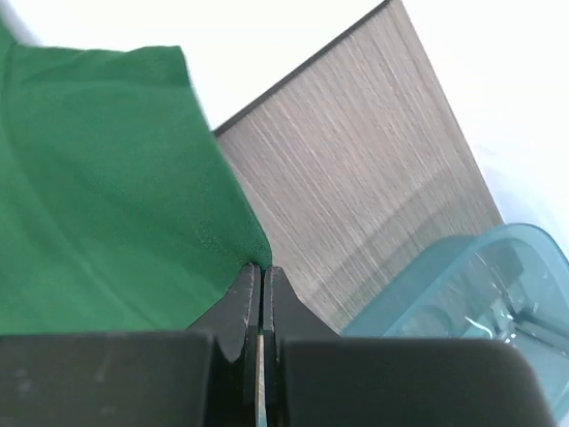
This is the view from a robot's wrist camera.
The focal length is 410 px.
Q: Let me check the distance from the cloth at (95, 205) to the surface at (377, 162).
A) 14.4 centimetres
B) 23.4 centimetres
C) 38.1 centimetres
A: B
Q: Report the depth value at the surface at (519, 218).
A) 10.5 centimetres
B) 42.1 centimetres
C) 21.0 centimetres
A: B
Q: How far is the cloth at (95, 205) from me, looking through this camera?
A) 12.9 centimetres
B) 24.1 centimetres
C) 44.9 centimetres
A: B
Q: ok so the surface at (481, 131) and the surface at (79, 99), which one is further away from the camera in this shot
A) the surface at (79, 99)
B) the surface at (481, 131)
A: B
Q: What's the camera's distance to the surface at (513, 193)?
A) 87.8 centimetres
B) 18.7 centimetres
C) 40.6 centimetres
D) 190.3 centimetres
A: C
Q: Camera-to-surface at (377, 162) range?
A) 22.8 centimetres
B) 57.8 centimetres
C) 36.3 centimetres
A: C
